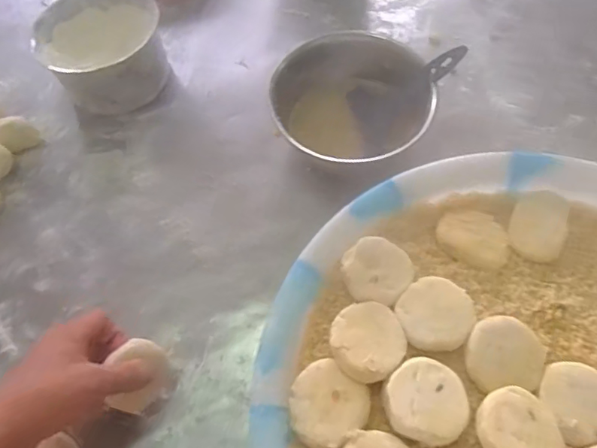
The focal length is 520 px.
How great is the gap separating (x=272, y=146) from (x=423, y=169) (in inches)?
8.79

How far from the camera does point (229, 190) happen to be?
0.607m

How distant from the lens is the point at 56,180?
627mm

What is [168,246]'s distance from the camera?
586mm

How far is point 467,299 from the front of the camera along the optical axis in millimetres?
413

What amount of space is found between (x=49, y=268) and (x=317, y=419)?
0.359 metres

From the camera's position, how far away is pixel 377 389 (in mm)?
395

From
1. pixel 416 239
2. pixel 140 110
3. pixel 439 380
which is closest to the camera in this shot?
pixel 439 380

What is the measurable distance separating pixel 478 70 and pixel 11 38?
675mm

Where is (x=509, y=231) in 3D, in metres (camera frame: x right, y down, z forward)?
(0.184, 0.006, 0.451)

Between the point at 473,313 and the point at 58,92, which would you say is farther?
the point at 58,92

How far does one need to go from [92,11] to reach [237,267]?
1.248 ft

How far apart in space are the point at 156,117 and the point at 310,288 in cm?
35.4

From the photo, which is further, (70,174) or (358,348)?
(70,174)

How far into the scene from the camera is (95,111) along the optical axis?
65.0cm

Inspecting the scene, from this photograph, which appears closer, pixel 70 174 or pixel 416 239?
pixel 416 239

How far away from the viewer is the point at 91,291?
56.2 centimetres

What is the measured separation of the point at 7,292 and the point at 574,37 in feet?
2.493

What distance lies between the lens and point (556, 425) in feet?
1.206

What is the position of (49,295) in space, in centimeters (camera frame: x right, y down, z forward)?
(-26.2, 7.3, 57.0)

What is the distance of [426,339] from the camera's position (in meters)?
0.400

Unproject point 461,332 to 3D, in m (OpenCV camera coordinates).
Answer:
(0.124, 0.081, 0.403)

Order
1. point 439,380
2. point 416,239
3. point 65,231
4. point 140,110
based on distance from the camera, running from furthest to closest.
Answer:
point 140,110
point 65,231
point 416,239
point 439,380
